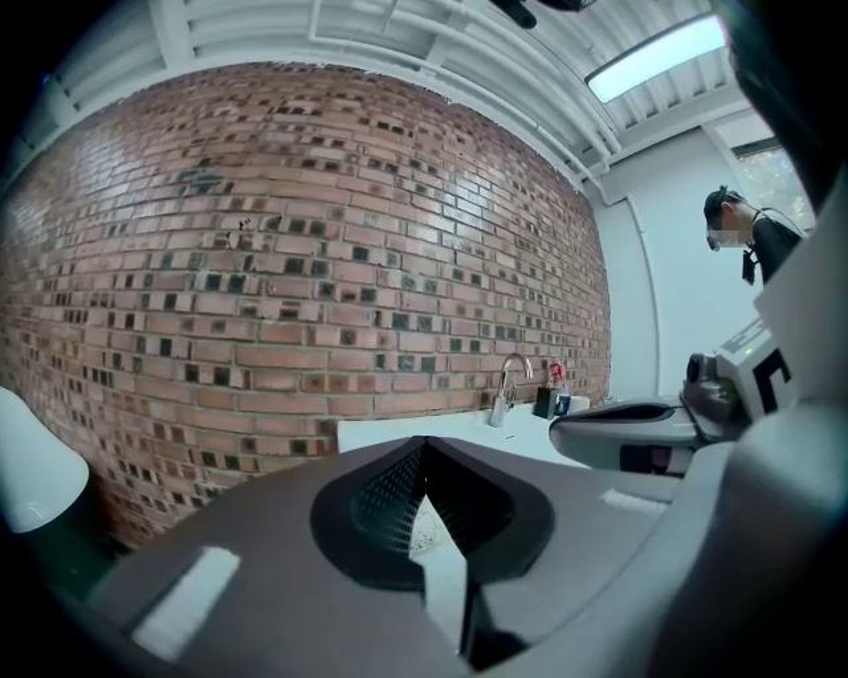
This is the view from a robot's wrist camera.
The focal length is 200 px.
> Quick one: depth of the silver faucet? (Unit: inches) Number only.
24.7
